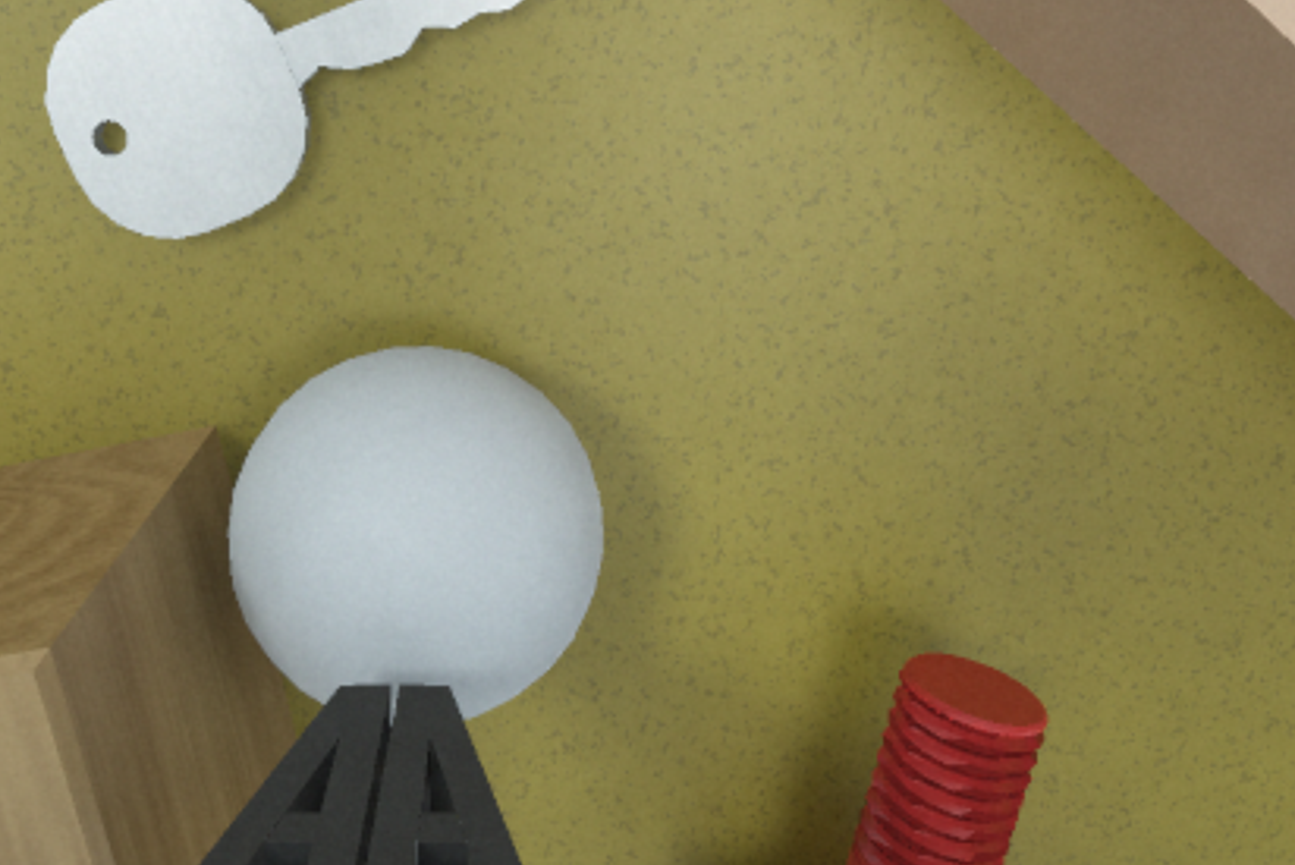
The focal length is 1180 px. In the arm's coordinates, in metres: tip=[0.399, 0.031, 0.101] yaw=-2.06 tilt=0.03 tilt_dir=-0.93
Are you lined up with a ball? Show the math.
Ball: at (416, 530)
Going straight down, the gripper lands at: (401, 683)
Gap right in the picture ~ 0.001 m
Gap up in the picture ~ 0.015 m
Picture right, in the arm's axes = (cos(yaw), sin(yaw)) = (cos(-2.06), sin(-2.06)) = (-0.470, -0.883)
Picture up, in the arm's axes = (-sin(yaw), cos(yaw)) = (0.883, -0.470)
Move = gap right * picture right + gap up * picture up = 0.001 * (-0.470, -0.883) + 0.015 * (0.883, -0.470) = (0.013, -0.008) m
New position = tip + move = (0.399, 0.031) + (0.013, -0.008) = (0.412, 0.023) m
Distance to move = sqrt(0.013**2 + (-0.008)**2) = 0.015 m
Lined up (within 0.02 m)? 0.015 < 0.02, so yes
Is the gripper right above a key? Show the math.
Key: at (234, 83)
Going straight down, the gripper lands at: (401, 683)
Gap right in the picture ~ -0.021 m
Gap up in the picture ~ 0.054 m
Picture right, in the arm's axes = (cos(yaw), sin(yaw)) = (cos(-2.06), sin(-2.06)) = (-0.470, -0.883)
Picture up, in the arm's axes = (-sin(yaw), cos(yaw)) = (0.883, -0.470)
Move = gap right * picture right + gap up * picture up = -0.021 * (-0.470, -0.883) + 0.054 * (0.883, -0.470) = (0.058, -0.007) m
New position = tip + move = (0.399, 0.031) + (0.058, -0.007) = (0.457, 0.024) m
Distance to move = sqrt(0.058**2 + (-0.007)**2) = 0.058 m
Lined up (within 0.02 m)? 0.058 >= 0.02, so no
